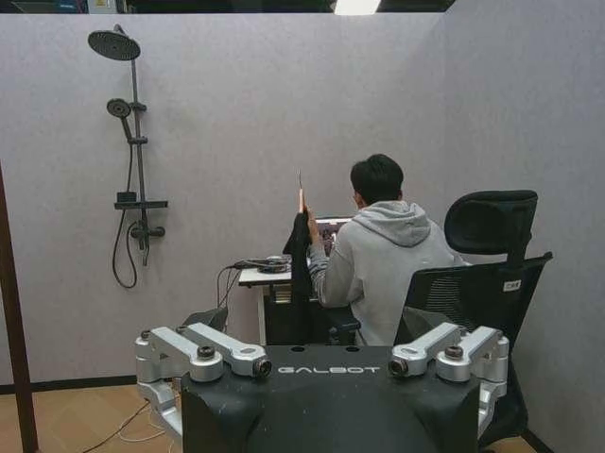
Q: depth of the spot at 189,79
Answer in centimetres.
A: Approximately 218 centimetres.
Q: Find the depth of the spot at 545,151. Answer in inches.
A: About 59 inches.
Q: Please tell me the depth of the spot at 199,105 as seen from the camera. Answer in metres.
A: 2.20 metres.
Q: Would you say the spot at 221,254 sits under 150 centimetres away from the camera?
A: No.
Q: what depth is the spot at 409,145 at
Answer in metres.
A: That's 2.32 metres.
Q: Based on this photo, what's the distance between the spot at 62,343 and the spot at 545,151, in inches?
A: Around 109 inches, point to point.
